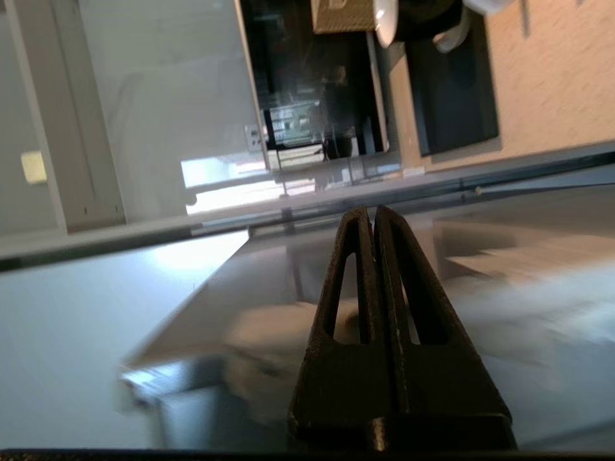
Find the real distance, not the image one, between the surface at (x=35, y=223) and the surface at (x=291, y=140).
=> approximately 0.80 meters
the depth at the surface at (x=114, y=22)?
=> approximately 1.23 meters
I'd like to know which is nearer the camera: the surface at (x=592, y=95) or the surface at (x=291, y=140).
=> the surface at (x=592, y=95)
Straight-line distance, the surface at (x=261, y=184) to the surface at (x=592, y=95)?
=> approximately 1.04 meters
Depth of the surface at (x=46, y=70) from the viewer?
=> approximately 0.98 meters
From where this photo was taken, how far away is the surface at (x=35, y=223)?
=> approximately 1.22 meters
